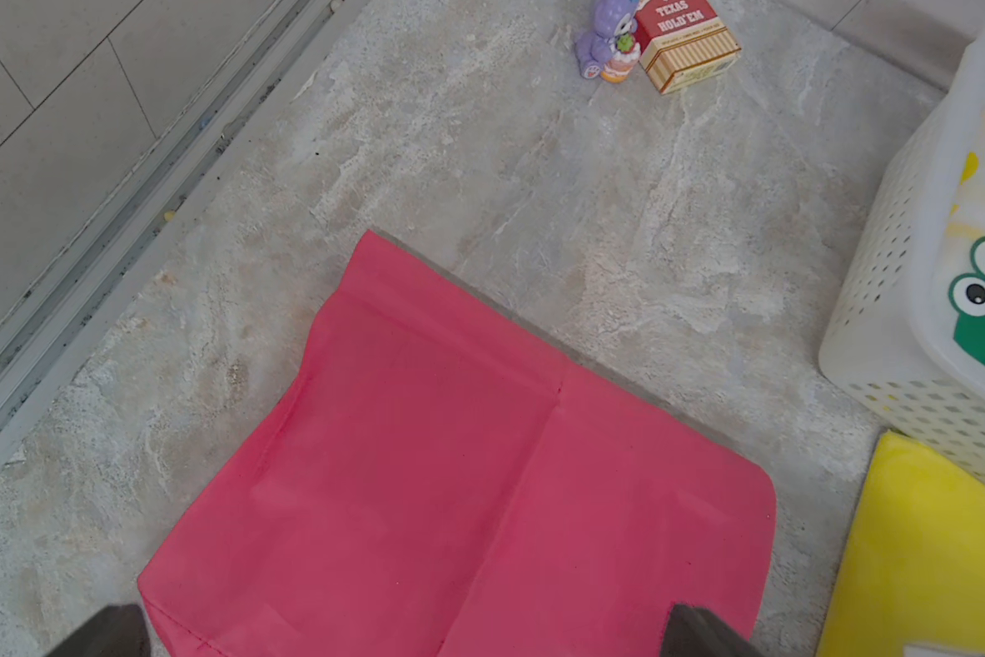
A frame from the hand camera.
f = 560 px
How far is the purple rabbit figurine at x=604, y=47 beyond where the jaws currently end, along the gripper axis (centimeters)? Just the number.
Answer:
36.8
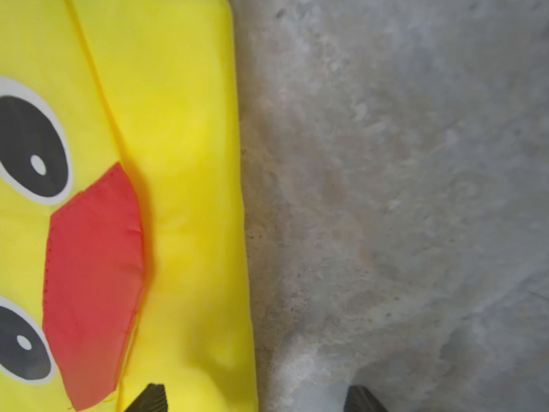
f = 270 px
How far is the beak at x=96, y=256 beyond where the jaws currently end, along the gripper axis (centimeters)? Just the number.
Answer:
3.7
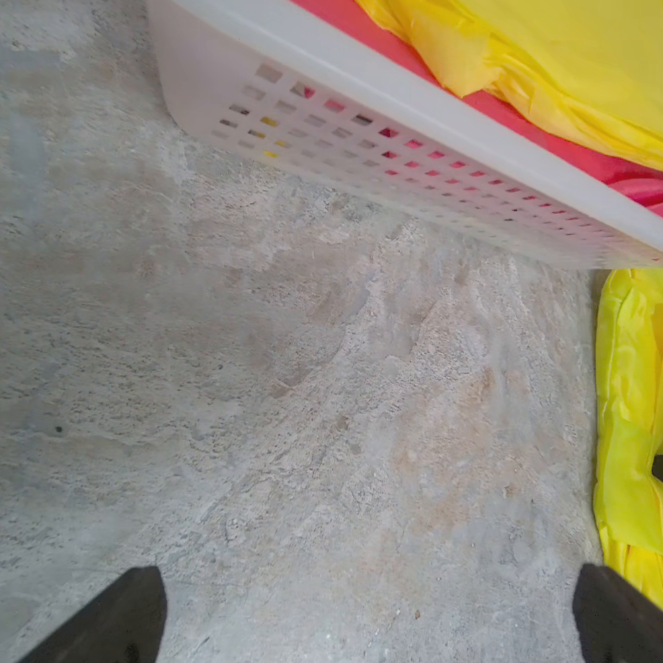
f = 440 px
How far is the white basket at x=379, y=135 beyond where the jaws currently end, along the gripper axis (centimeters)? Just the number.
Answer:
9.3
